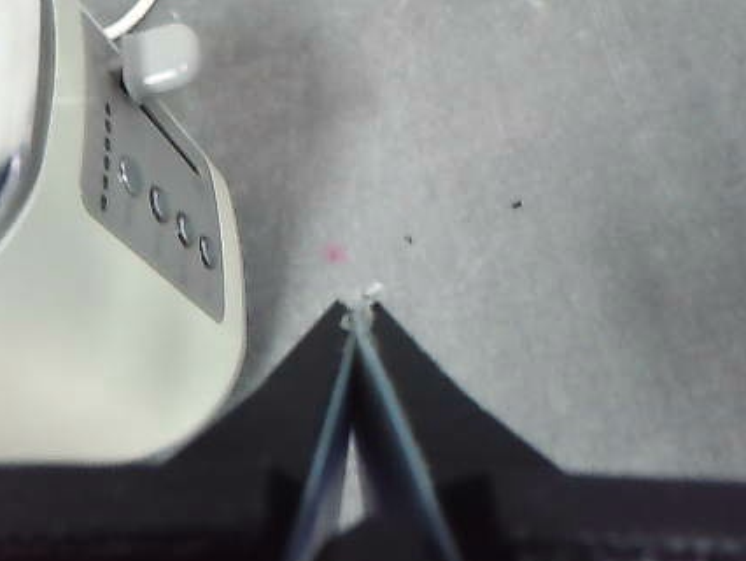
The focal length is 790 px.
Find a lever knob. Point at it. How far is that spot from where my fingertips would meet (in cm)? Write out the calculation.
Where the fingertips would meet: at (368, 316), depth ~ 13.4 cm
Lever knob: at (160, 58), depth ~ 27.9 cm
Ahead = object depth - fingertip depth = 27.9 - 13.4 = 14.5 cm
Right of the fingertips ~ -7.4 cm
Down from the fingertips ~ -6.3 cm
Straight-line distance = sqrt(ahead**2 + right**2 + down**2) = sqrt(14.5**2 + (-7.4)**2 + (-6.3)**2) = 17.5 cm
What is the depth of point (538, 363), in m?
0.328
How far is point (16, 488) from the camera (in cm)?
5.6
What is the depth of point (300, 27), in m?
0.459
